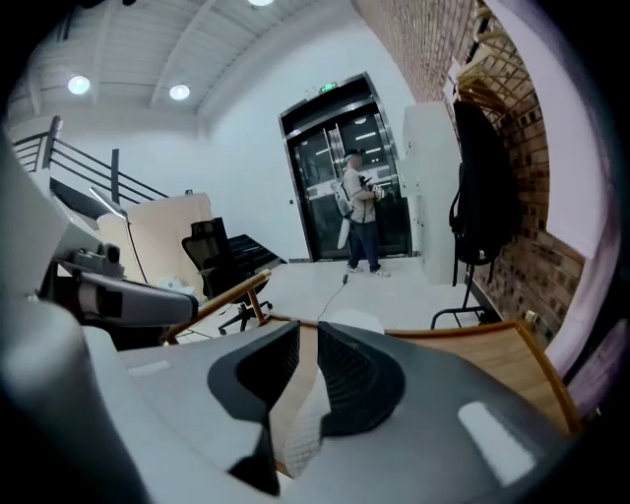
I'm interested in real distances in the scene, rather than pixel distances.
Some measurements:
how far the point at (x=387, y=144) from the point at (x=296, y=203)
1.99 m.
How far away from the viewer does the point at (x=384, y=125) sit?
1.85 m.
camera to the point at (x=387, y=144) distance pls
2.00 m.
Is the camera more than 1.3 m away from the point at (x=296, y=203)?
Yep.
Say whether the point at (x=337, y=114) sits closer to the lens than the point at (x=268, y=126) does.
Yep.
At what distance from the camera does the point at (x=325, y=134) appear?
2.39 m.
